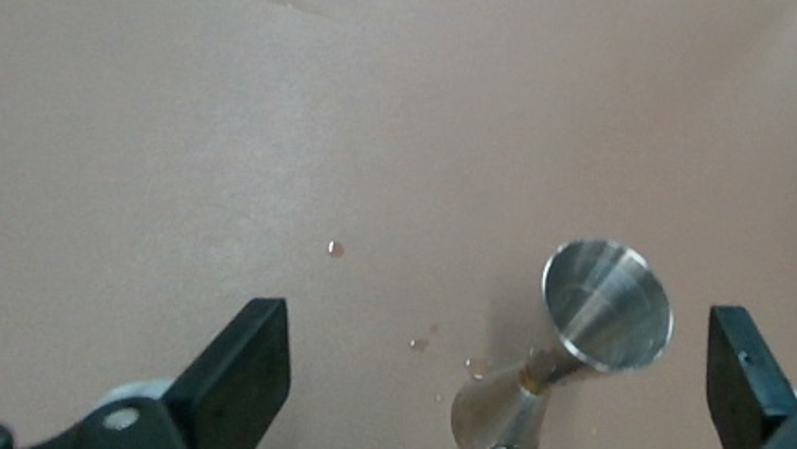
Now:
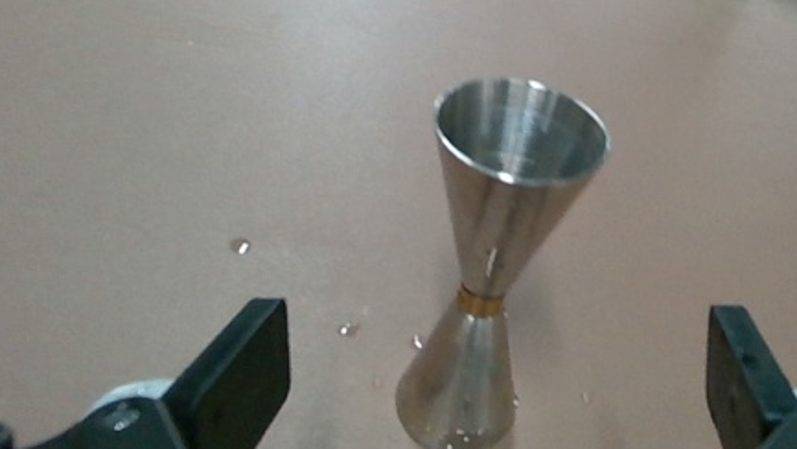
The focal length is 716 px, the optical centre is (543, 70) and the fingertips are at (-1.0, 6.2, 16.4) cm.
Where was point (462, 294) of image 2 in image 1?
[524, 373]
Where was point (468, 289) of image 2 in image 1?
[530, 373]
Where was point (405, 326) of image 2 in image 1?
[466, 347]
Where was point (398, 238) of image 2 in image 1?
[463, 255]
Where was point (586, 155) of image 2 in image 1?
[651, 336]
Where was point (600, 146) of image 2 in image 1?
[667, 326]
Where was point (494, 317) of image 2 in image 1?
[543, 396]
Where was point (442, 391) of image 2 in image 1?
[491, 427]
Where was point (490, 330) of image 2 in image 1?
[538, 403]
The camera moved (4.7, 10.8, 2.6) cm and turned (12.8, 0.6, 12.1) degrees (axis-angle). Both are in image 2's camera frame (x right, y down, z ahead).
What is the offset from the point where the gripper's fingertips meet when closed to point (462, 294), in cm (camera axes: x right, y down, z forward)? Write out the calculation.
Match in image 1: (524, 373)
Lens distortion: small
With the camera's turn undone = (524, 373) rotated by (-12.8, -0.6, -12.1) degrees = (604, 581)
Shift in y = 581 − 294 = 287 px
Pixels from centre = 581 − 70 = 511 px
Depth = (focal length × move down − pixels from centre × move ahead) / shift = (716 × 10.8 − 511 × 2.6) / 287 = (7732.8 − 1328.6) / 287 = 6404.2 / 287 = 22.3 cm
Right of the camera = (x − centre x) × depth / focal length = (462 − 543) × 22.3 / 716 = -2.5 cm
Down from the camera = (y − centre y) × depth / focal length = (294 − 70) × 22.3 / 716 = 7.0 cm
From the fingertips = (right, down, depth) − fingertips = (-2.5, 7.0, 22.3) − (-1.0, 6.2, 16.4) = (-1.5, 0.8, 5.9) cm
If I closed now, would that point be between the fingertips? no
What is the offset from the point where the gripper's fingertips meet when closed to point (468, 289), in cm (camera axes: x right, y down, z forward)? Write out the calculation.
Match in image 1: (530, 373)
Lens distortion: small
With the camera's turn undone = (530, 373) rotated by (-12.8, -0.6, -12.1) degrees = (611, 580)
Shift in y = 580 − 289 = 291 px
Pixels from centre = 580 − 70 = 510 px
Depth = (focal length × move down − pixels from centre × move ahead) / shift = (716 × 10.8 − 510 × 2.6) / 291 = (7732.8 − 1326) / 291 = 6406.8 / 291 = 22.0 cm
Right of the camera = (x − centre x) × depth / focal length = (468 − 543) × 22.0 / 716 = -2.3 cm
Down from the camera = (y − centre y) × depth / focal length = (289 − 70) × 22.0 / 716 = 6.7 cm
From the fingertips = (right, down, depth) − fingertips = (-2.3, 6.7, 22.0) − (-1.0, 6.2, 16.4) = (-1.3, 0.5, 5.6) cm
If I closed now, would that point be between the fingertips? no
